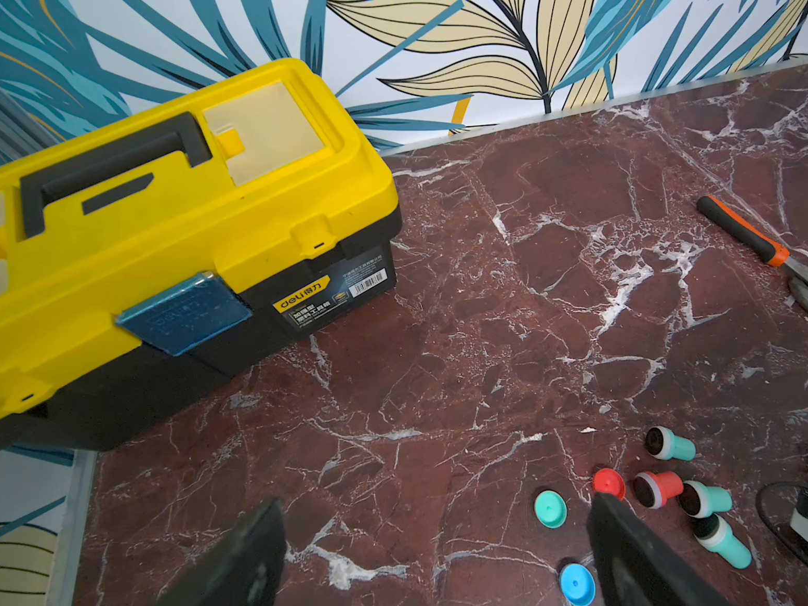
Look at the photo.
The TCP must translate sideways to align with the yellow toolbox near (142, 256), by 186 millimetres to the left.
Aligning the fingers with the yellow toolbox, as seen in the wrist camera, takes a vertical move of 17 millimetres up.
